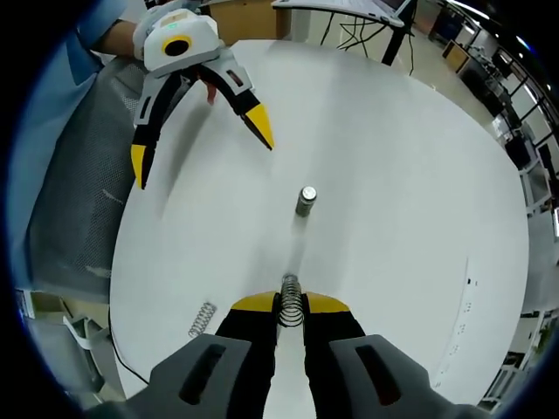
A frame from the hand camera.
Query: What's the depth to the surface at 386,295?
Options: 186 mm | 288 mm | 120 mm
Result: 186 mm
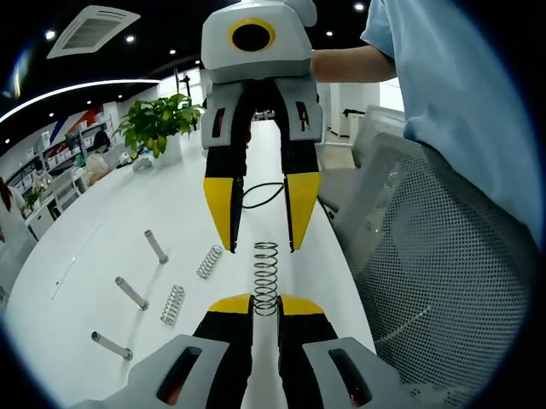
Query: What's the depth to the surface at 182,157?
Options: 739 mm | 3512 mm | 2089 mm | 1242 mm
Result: 739 mm
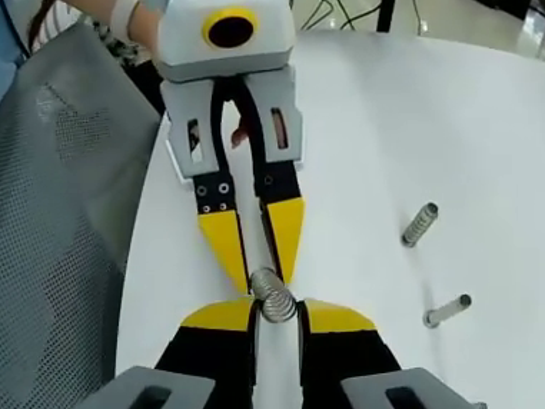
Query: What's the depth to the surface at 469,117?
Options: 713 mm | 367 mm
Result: 367 mm
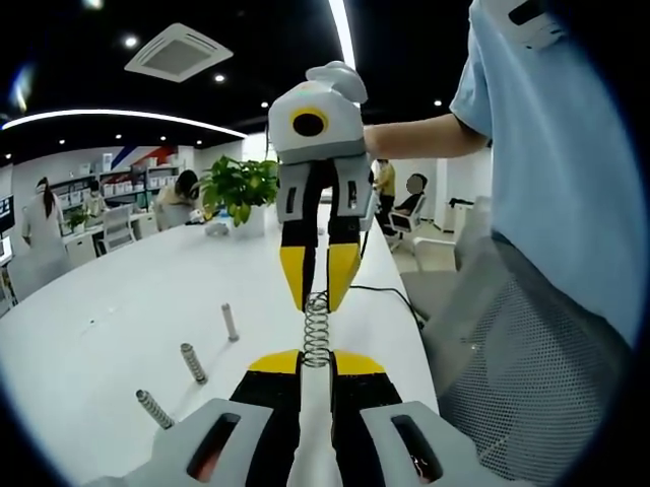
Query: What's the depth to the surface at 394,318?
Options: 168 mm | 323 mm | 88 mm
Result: 323 mm
